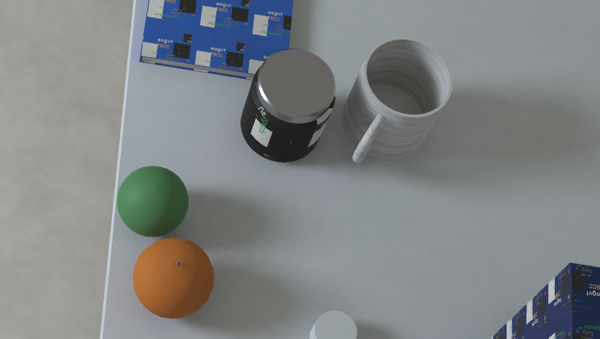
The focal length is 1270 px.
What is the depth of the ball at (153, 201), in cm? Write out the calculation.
Real size ≈ 6.5 cm
Edges: (117, 201), (188, 201)
Size in the image = 188 - 117 = 71 px
Depth = focal length * real size / size in the image = 1270 * 6.5 / 71 = 116.3 cm
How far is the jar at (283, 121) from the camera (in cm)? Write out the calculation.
Real size ≈ 11.7 cm
Edges: (270, 160), (307, 51)
Size in the image = sqrt((307 - 270)^2 + (160 - 51)^2) = 115 px
Depth = focal length * real size / size in the image = 1270 * 11.7 / 115 = 129.2 cm
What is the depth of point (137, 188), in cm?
116.1
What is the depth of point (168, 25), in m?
1.298
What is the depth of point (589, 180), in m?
1.329
